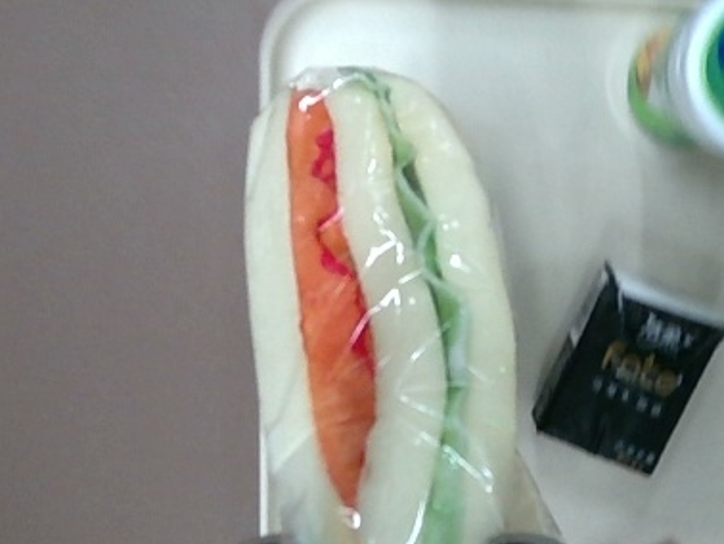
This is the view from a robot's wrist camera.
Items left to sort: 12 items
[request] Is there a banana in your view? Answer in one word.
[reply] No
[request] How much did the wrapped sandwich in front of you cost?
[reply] Can't tell from the photo
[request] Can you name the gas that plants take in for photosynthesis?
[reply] Carbon dioxide
[request] How far does the sandwich seen at (378, 359) lie from the point of view of this shot? Give it in inches.
[reply] 5.4 inches
[request] I'd like the distance from the camera to the spot at pixel (154, 123). Give it in inches.
[reply] 12.4 inches
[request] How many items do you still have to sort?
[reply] 12 items
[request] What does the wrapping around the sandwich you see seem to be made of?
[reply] Clear plastic film
